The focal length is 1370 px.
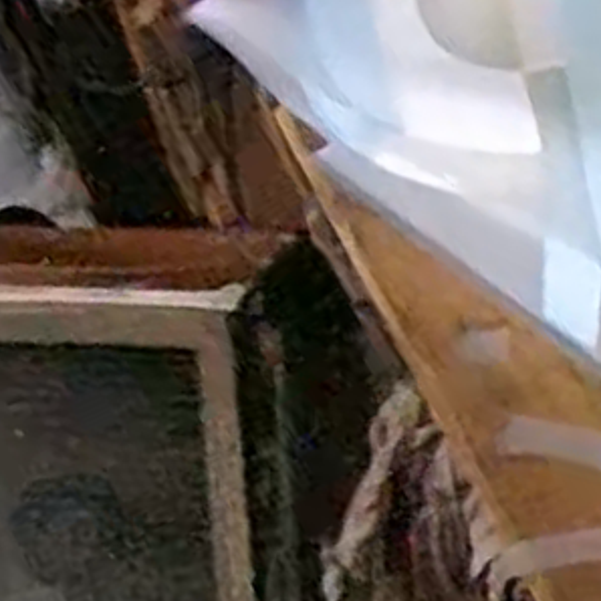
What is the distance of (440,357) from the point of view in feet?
2.92

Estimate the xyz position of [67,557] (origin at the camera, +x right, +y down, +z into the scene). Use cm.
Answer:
(-24.7, 27.3, 154.1)

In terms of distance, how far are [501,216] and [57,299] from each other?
0.44 meters

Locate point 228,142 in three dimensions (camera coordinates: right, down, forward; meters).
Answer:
(-0.074, -0.163, 1.416)

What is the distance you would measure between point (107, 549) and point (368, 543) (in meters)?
0.67

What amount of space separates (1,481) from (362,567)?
0.63 metres

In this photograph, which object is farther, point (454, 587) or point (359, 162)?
point (359, 162)

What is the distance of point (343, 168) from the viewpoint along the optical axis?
988mm

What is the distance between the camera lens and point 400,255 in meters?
0.93

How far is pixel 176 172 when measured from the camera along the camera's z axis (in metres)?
1.47

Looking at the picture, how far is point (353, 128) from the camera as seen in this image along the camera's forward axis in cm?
99.5

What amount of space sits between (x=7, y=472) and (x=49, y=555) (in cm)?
12.6

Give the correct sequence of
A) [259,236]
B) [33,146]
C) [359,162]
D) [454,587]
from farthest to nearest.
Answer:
[33,146], [259,236], [359,162], [454,587]

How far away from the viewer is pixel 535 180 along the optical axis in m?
0.96

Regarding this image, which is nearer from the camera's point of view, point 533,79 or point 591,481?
point 591,481

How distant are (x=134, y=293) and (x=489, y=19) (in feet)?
1.30

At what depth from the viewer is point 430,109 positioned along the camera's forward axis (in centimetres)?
100.9

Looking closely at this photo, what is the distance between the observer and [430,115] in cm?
100.7

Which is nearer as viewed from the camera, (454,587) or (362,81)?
(454,587)

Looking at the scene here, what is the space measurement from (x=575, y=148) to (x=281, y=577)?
26.30 inches

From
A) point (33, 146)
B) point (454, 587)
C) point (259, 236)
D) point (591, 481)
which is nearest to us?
point (591, 481)

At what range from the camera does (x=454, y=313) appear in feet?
2.91

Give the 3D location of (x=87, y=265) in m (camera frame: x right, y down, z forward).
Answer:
(-0.204, -0.036, 1.353)
